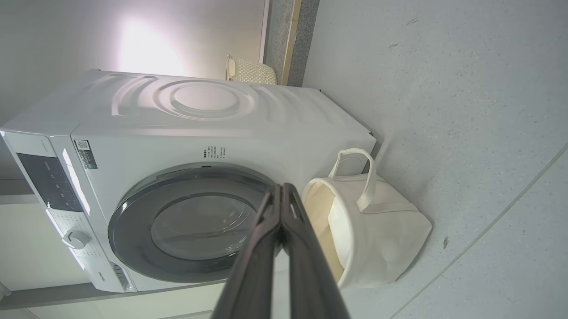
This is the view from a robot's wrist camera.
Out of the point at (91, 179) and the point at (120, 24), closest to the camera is the point at (91, 179).
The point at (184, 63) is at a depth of 125.3 centimeters.
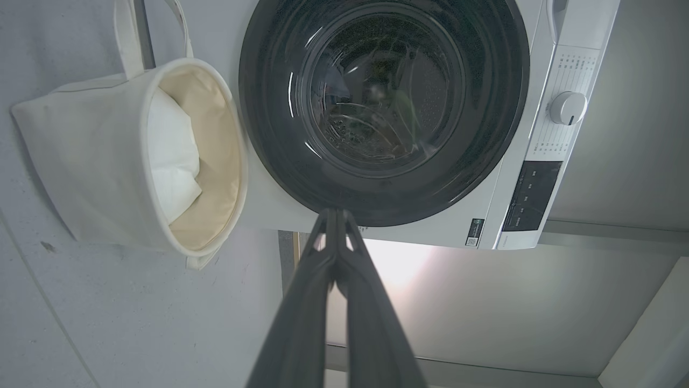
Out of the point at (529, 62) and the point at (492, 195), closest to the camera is the point at (529, 62).
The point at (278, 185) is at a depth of 58.9 centimeters.
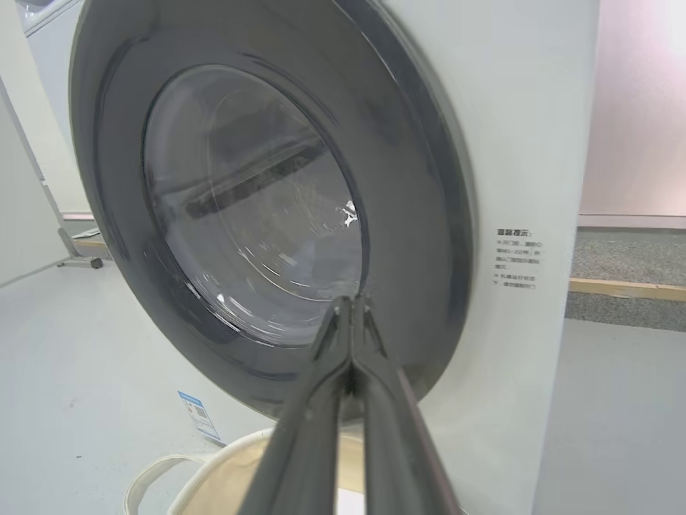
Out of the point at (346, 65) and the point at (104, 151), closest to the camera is the point at (346, 65).
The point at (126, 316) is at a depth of 137.5 centimeters.
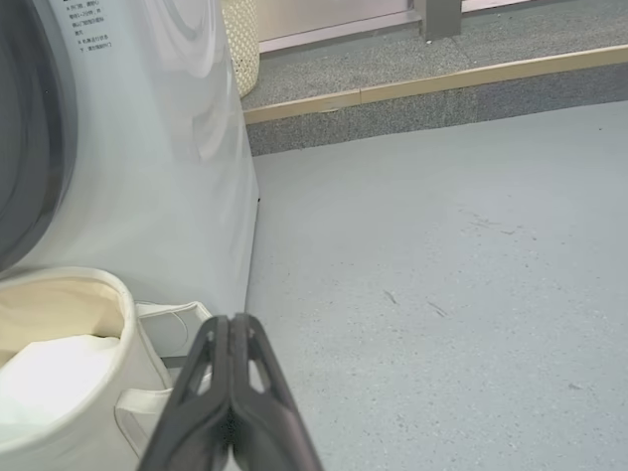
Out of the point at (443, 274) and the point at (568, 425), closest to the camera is the point at (568, 425).
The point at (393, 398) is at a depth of 62.8 centimeters.
